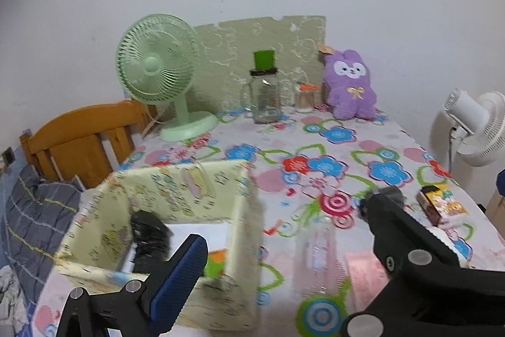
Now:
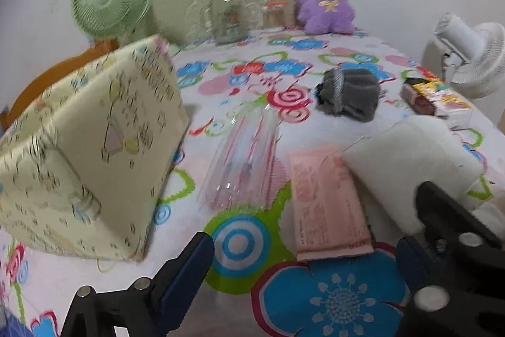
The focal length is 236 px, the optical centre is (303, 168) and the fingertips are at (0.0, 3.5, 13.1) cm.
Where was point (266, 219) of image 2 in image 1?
[337, 301]
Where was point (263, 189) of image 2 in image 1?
[333, 282]
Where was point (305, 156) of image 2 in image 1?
[357, 260]
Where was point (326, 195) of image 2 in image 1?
[372, 287]
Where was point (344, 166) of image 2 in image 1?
[382, 267]
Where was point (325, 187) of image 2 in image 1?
[372, 282]
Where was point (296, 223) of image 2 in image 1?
[357, 305]
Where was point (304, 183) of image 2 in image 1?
[359, 280]
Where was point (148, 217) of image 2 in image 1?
[257, 302]
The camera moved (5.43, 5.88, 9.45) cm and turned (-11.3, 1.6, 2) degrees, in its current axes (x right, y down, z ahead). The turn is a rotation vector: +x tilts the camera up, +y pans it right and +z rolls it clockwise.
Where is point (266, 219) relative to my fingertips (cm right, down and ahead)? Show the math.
In image 1: (337, 301)
Lens distortion: too large to triangulate
Depth ≈ 13.8 cm
Right of the camera = (x − centre x) × depth / focal length = (266 − 303) × 13.8 / 236 = -2.2 cm
Down from the camera = (y − centre y) × depth / focal length = (219 − 168) × 13.8 / 236 = 3.0 cm
From the fingertips = (right, down, depth) − fingertips = (-2.2, 3.0, 13.8) − (0.0, 3.5, 13.1) = (-2.2, -0.5, 0.7) cm
Between the fingers? maybe
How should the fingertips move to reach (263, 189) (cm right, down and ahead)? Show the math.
In image 1: (333, 282)
Lens distortion: too large to triangulate
Depth ≈ 15.5 cm
Right of the camera = (x − centre x) × depth / focal length = (263 − 303) × 15.5 / 236 = -2.6 cm
Down from the camera = (y − centre y) × depth / focal length = (189 − 168) × 15.5 / 236 = 1.4 cm
From the fingertips = (right, down, depth) − fingertips = (-2.6, 1.4, 15.5) − (0.0, 3.5, 13.1) = (-2.6, -2.1, 2.4) cm
Between the fingers? no
